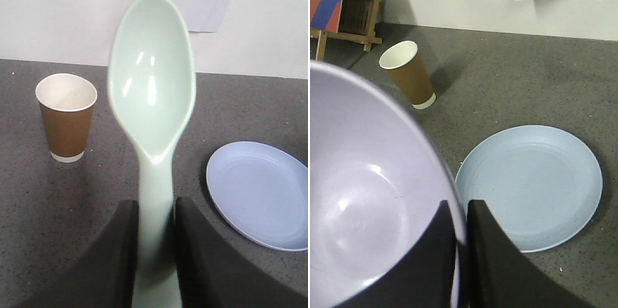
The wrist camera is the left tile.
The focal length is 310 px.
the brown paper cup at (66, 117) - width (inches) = 3.1
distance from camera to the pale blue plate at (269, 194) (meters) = 0.569
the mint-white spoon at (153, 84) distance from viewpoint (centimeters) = 13.4
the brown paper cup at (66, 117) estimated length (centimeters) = 14.2
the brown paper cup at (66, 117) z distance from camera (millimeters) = 453
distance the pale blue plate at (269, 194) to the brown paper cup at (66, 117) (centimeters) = 37.4
